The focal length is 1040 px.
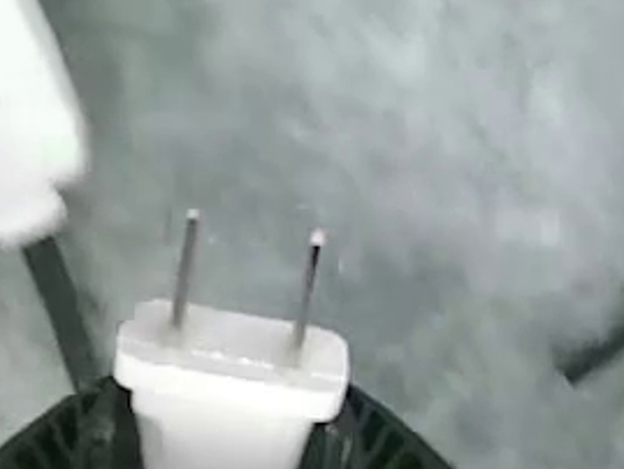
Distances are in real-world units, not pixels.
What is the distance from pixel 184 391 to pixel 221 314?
0.035ft

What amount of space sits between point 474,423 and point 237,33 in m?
0.080

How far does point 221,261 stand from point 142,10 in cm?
4.1

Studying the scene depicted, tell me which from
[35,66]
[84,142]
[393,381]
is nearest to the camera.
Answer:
[35,66]

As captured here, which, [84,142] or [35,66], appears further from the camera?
[84,142]

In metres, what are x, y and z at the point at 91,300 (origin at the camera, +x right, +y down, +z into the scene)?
(-0.036, 0.011, 0.167)

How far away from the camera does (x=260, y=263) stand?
0.168 m

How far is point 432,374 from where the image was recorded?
0.589 feet

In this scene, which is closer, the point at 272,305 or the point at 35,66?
the point at 35,66

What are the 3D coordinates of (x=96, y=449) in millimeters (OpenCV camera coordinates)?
(-23, 23, 112)

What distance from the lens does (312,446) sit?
118mm

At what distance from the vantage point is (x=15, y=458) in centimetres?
10.6

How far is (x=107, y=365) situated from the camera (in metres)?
0.172

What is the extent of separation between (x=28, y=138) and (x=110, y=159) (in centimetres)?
2.3

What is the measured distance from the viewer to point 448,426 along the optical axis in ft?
0.603

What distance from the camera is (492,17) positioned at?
0.522 feet

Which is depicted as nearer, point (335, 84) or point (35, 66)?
point (35, 66)

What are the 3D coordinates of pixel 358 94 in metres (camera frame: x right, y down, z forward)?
(0.007, -0.021, 0.160)

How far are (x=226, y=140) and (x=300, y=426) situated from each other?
59 millimetres

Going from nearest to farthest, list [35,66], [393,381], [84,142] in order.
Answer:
[35,66] → [84,142] → [393,381]

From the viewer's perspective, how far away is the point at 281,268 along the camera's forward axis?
0.169 meters

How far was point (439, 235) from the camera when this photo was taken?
0.560ft

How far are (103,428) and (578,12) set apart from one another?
3.78 inches
